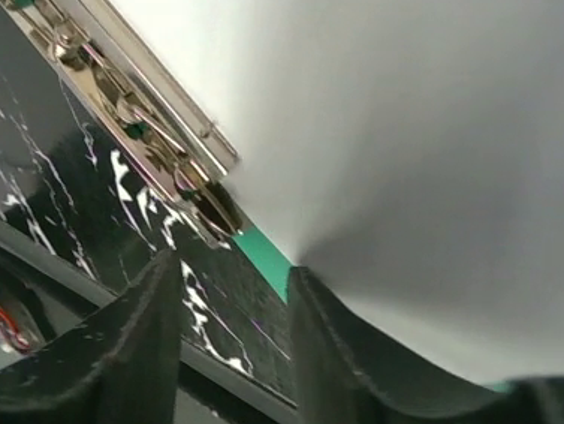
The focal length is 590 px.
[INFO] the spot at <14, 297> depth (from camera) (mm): 349
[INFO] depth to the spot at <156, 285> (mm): 117
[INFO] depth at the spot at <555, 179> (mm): 89
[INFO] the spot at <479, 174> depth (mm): 97
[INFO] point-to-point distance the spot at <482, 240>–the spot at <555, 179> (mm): 19
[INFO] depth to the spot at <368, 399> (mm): 65
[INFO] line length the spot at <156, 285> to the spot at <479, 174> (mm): 64
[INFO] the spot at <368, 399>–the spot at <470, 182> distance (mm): 48
